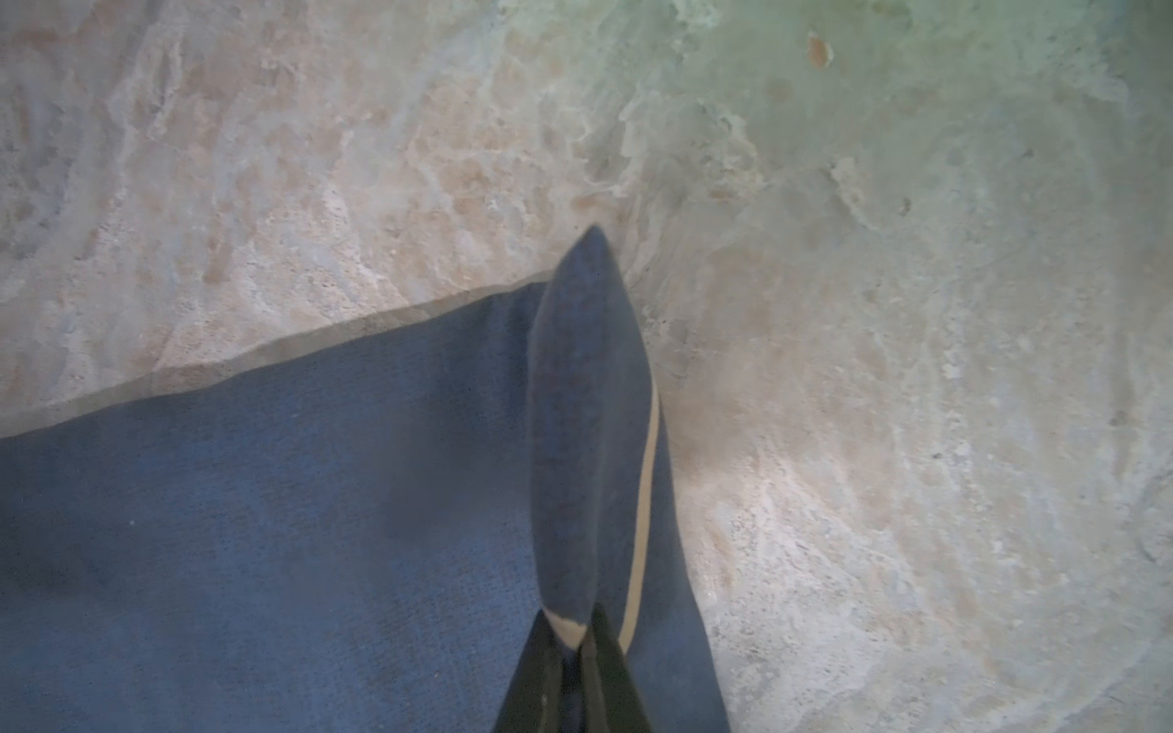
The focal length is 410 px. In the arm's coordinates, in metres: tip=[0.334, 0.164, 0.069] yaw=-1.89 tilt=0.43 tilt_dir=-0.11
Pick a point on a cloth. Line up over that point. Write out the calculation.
Cloth: at (287, 548)
Where the gripper would land: (574, 616)
Offset right in the picture ≈ -0.109 m
Offset up in the picture ≈ -0.010 m (as if seen from straight overhead; perspective puts the point's pixel above the landing spot)
Picture right, in the arm's axes = (cos(yaw), sin(yaw)) = (cos(-1.89), sin(-1.89)) = (-0.314, -0.949)
Picture up, in the arm's axes = (-sin(yaw), cos(yaw)) = (0.949, -0.314)
Move = offset right · picture right + offset up · picture up = -0.109 · (-0.314, -0.949) + (-0.010) · (0.949, -0.314) = (0.025, 0.107) m
New position = tip + move = (0.334, 0.164) + (0.025, 0.107) = (0.359, 0.271) m
Distance to move = √(0.025² + 0.107²) = 0.110 m
Lined up before the move (within 0.02 m)? 0.110 ≥ 0.02, so no
